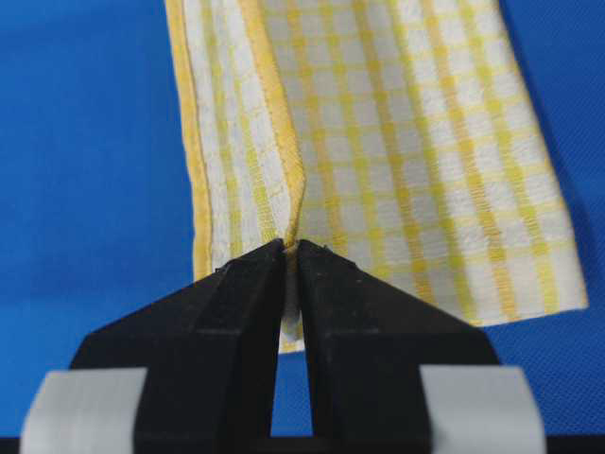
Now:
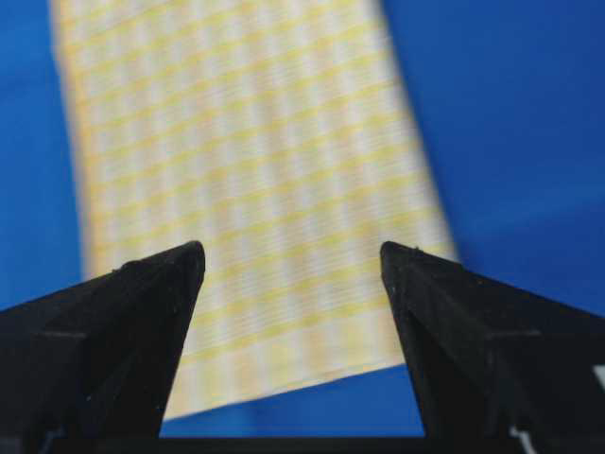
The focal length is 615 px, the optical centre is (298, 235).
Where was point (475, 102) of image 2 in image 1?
out of view
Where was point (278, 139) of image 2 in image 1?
[391, 86]
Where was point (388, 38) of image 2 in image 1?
out of view
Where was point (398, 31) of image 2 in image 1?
out of view
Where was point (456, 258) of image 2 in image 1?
[577, 223]
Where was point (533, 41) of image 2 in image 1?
out of view
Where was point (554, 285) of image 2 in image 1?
out of view
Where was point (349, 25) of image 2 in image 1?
out of view
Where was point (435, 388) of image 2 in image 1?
on the gripper
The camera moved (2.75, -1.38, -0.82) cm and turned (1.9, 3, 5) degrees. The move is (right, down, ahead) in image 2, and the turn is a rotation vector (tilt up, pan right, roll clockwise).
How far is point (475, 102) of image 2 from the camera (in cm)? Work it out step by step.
Same point in image 1: out of view, so can't triangulate
Estimated depth: about 24.1 cm
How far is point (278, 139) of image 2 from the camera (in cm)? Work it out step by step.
Same point in image 1: (391, 86)
Lens distortion: small
Corrected for the turn = (391, 86) rotated by (-1.9, -3, -5) degrees = (346, 102)
Parallax in x = 346 - 278 = 68 px
Pixels from centre = 346 - 298 = 48 px
Depth = (focal length * move right - pixels from centre * move ahead) / parallax = (615 * 2.75 - 48 * (-0.82)) / 68 = (1691.25 - (-39.36)) / 68 = 1730.61 / 68 = 25.5 cm
